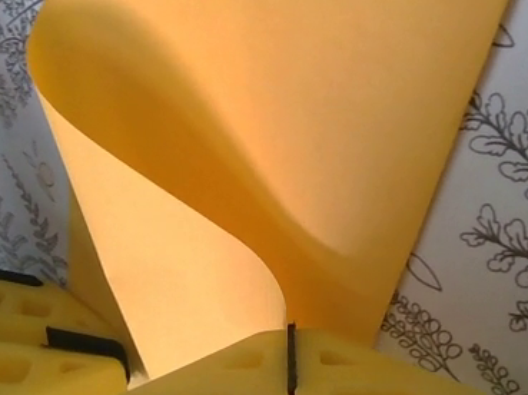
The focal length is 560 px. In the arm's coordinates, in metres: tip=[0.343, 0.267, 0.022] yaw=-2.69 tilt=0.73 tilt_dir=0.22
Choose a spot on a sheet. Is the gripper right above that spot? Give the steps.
Sheet: pixel (309, 15)
Spot straight below the gripper: (316, 336)
Offset right in the image ≈ 0.000 m
Offset up in the image ≈ 0.055 m
Image right, in the arm's axes = (cos(yaw), sin(yaw)) = (cos(-2.69), sin(-2.69)) = (-0.900, -0.436)
Image up, in the arm's axes = (-sin(yaw), cos(yaw)) = (0.436, -0.900)
Move = offset right × image right + offset up × image up = 0.000 × (-0.900, -0.436) + 0.055 × (0.436, -0.900) = (0.024, -0.050) m
Goal = tip + move = (0.343, 0.267) + (0.024, -0.050) = (0.367, 0.217) m
Distance to move = √(0.024² + (-0.050)²) = 0.055 m
Lined up (within 0.02 m)? 0.055 ≥ 0.02, so no
